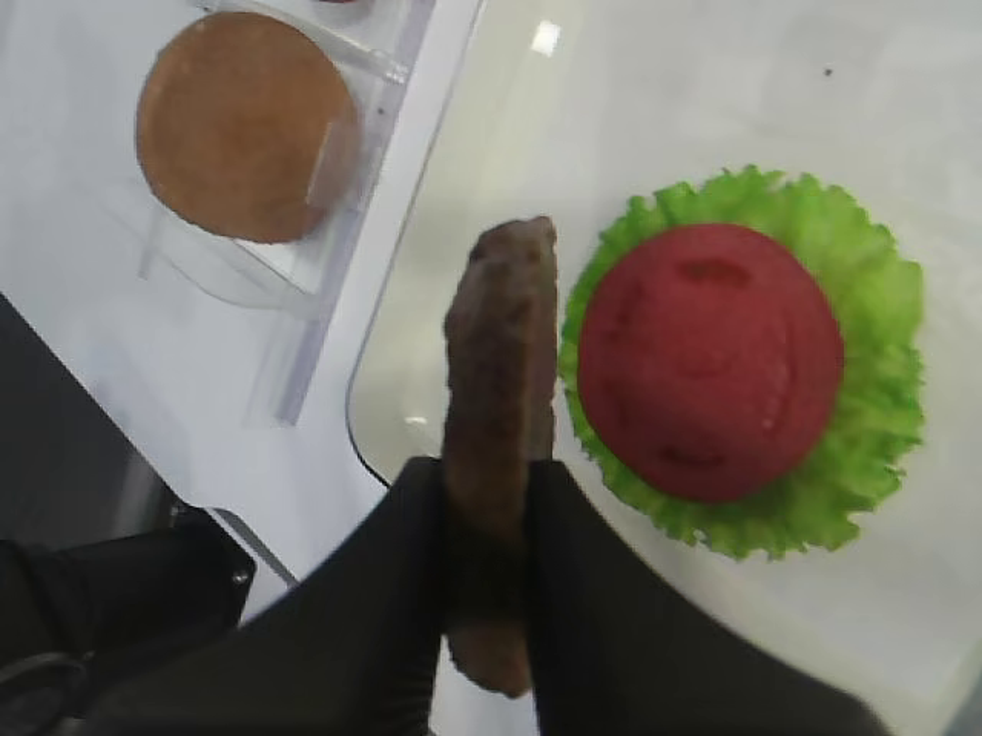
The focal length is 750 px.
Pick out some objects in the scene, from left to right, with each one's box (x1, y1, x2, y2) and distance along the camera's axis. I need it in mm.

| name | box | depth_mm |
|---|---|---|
| clear plastic holder | [0, 0, 434, 425] | 558 |
| brown round patty | [137, 12, 359, 242] | 314 |
| white plate | [351, 0, 982, 734] | 289 |
| green lettuce leaf | [559, 166, 924, 560] | 204 |
| red tomato | [578, 224, 844, 503] | 225 |

